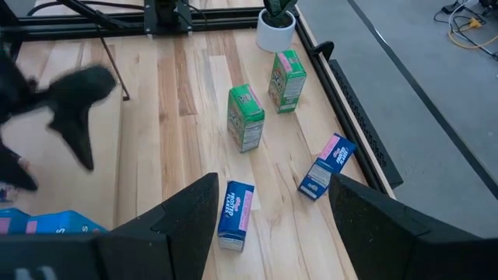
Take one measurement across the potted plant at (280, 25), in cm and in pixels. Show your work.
Real size ≈ 9.7 cm
Endpoints: (258, 24), (294, 26)
Size in pixels = √((294 - 258)² + (26 - 24)²) = 36 px
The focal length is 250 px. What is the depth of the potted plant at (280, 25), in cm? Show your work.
Depth = focal length · real size / size in pixels = 250 · 9.7 / 36 = 67.4 cm
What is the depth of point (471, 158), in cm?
171.6
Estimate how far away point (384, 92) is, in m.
1.98
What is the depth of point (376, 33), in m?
2.40
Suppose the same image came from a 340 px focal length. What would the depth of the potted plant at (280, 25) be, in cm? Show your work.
Depth = focal length · real size / size in pixels = 340 · 9.7 / 36 = 91.6 cm
